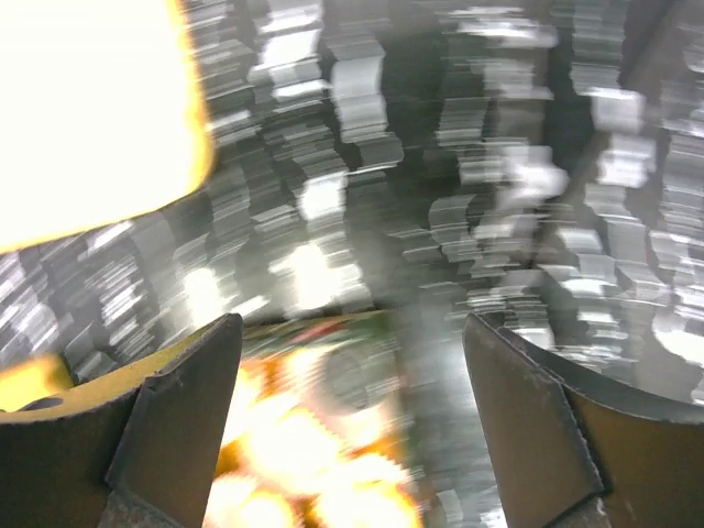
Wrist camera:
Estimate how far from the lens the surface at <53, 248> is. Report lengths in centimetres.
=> 35.8 cm
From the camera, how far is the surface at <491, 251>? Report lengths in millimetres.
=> 267 mm
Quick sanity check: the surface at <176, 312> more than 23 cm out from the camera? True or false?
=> true
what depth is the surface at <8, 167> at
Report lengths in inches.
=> 13.8 in
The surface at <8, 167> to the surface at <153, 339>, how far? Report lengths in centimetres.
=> 18.6 cm
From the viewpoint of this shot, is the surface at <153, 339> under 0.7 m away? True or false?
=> true
